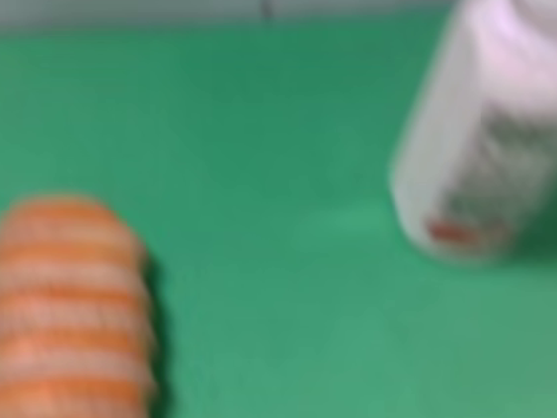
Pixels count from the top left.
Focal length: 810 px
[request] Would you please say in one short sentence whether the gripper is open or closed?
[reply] The gripper isn't visible in this photo, so I can't tell.
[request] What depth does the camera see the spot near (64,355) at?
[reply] 27.9cm
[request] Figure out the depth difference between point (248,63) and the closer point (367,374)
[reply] 11.9cm
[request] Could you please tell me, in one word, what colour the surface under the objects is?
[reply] Green
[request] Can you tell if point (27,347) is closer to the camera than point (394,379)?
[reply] yes
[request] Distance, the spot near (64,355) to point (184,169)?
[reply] 15.3cm
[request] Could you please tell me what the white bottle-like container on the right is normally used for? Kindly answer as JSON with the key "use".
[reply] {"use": "storing contents"}
